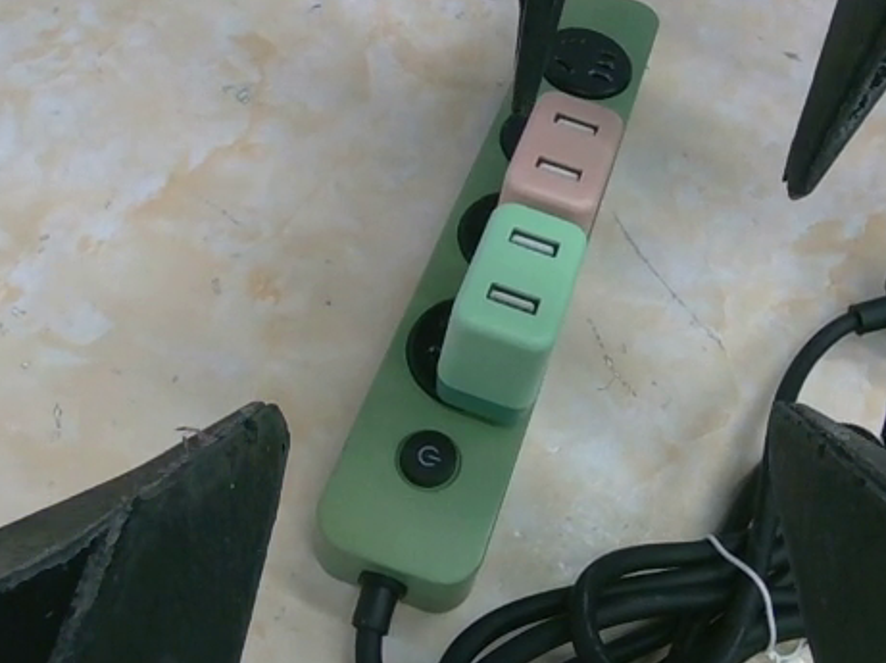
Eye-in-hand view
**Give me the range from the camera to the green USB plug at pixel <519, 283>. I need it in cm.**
20.0 cm

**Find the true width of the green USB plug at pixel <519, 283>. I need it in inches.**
1.0 in

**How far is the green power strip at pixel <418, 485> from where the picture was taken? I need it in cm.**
22.0 cm

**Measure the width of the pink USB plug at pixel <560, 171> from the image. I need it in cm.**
2.5 cm

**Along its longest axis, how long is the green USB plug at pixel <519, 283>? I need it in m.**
0.056 m

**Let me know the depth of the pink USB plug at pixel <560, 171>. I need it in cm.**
22.3 cm

